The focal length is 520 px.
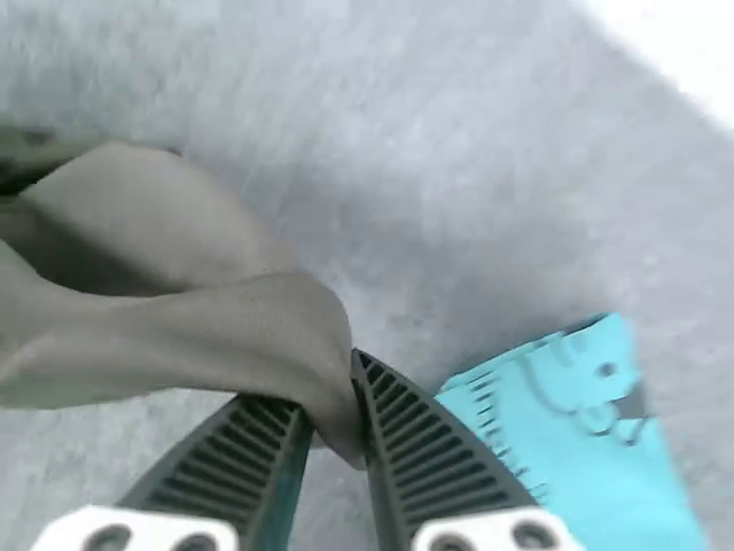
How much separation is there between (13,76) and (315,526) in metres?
0.300

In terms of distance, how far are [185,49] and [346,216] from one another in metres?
0.132

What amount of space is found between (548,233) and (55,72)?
1.036ft

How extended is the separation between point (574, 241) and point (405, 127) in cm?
14.5

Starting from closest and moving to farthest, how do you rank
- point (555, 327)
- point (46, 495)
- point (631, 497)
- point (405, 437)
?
point (405, 437)
point (46, 495)
point (631, 497)
point (555, 327)

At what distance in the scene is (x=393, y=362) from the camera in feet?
1.070

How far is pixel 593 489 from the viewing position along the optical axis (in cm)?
30.4

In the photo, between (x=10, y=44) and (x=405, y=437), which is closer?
(x=405, y=437)

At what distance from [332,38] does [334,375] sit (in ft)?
0.870

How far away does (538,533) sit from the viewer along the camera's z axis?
2.96 inches

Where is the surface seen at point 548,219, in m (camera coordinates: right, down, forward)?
(0.120, -0.040, 0.364)

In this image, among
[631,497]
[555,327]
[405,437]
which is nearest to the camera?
[405,437]

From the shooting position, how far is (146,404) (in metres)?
0.284

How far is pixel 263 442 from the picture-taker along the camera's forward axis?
0.100 meters

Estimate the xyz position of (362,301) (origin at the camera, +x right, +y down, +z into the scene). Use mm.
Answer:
(-9, 16, 322)

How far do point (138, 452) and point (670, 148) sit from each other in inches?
16.47

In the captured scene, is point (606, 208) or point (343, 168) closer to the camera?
point (343, 168)

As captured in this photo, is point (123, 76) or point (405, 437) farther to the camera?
point (123, 76)

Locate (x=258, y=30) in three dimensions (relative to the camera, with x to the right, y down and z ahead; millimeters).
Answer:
(-71, -147, 311)

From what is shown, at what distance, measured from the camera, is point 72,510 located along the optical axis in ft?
0.886

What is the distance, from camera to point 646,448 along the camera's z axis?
1.043 ft

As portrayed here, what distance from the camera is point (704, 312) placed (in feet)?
1.310

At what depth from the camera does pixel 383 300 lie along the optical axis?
32.6 cm
